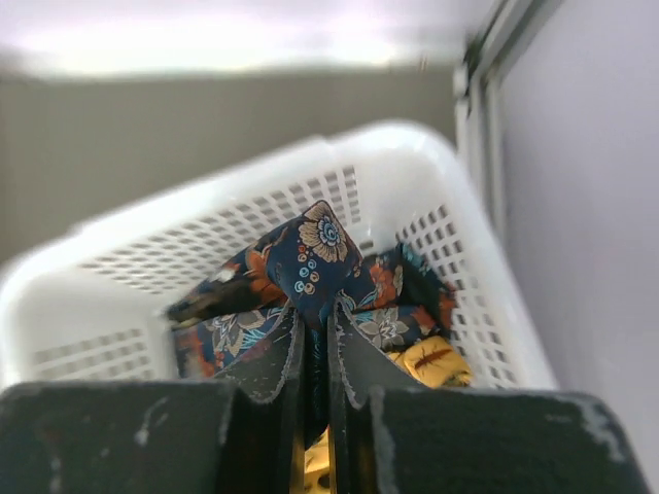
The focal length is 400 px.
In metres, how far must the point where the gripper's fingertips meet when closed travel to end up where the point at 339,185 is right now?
0.106

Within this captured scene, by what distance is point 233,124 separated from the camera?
1.105 ft

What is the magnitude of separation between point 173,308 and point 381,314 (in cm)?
15.1

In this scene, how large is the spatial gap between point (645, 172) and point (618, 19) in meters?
0.084

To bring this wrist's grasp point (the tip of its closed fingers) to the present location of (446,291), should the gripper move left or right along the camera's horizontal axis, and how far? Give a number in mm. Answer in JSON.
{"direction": "right", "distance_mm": 73}

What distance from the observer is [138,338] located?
0.283 meters

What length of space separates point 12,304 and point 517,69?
1.255 ft

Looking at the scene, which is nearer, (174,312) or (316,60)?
(174,312)

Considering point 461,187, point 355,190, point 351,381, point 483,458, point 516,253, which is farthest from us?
point 516,253

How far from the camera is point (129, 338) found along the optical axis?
276 millimetres

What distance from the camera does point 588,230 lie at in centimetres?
25.6

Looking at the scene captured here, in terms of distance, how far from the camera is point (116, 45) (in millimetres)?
342

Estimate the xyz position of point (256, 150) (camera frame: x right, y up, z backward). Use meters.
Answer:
(-0.061, 0.084, -0.339)

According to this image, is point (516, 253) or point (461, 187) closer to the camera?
point (461, 187)

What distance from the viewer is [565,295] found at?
28.9 cm

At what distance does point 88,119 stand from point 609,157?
15.15 inches

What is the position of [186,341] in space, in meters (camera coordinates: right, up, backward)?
(-0.100, -0.064, -0.283)

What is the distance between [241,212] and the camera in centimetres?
22.9

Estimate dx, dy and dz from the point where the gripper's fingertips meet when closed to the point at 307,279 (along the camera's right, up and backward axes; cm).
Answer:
(-0.3, 1.1, 2.2)

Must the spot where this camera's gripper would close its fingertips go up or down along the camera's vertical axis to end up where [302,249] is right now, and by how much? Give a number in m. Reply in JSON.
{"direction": "up", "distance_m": 0.020}

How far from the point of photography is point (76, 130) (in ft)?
1.106

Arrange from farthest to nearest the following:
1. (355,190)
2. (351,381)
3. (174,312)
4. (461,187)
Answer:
(174,312)
(355,190)
(461,187)
(351,381)

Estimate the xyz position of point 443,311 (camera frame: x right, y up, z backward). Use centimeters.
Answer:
(7.0, -3.8, -24.9)

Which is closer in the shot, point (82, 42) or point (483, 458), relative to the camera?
point (483, 458)

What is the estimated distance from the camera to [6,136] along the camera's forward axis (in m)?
0.336

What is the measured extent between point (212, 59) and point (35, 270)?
0.222 metres

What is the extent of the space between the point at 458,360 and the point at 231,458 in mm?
229
